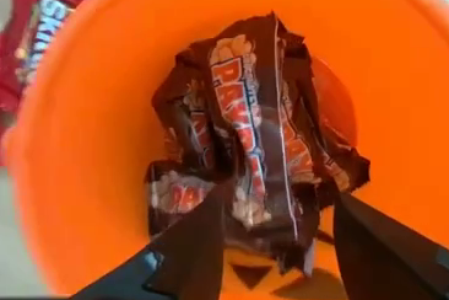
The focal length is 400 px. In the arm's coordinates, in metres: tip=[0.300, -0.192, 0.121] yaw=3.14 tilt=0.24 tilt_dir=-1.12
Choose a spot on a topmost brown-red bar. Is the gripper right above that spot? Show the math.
Topmost brown-red bar: pixel (271, 225)
Where the gripper would land: (291, 182)
Gap right in the image ≈ -0.007 m
Gap up in the image ≈ -0.018 m
Image right, in the arm's axes = (cos(yaw), sin(yaw)) = (cos(3.14), sin(3.14)) = (-1.000, 0.002)
Image up, in the arm's axes = (-sin(yaw), cos(yaw)) = (-0.002, -1.000)
Move = gap right × image right + gap up × image up = -0.007 × (-1.000, 0.002) + (-0.018) × (-0.002, -1.000) = (0.007, 0.018) m
New position = tip + move = (0.300, -0.192) + (0.007, 0.018) = (0.307, -0.174) m
Distance to move = √(0.007² + 0.018²) = 0.019 m
Lined up (within 0.02 m)? 0.019 < 0.02, so yes
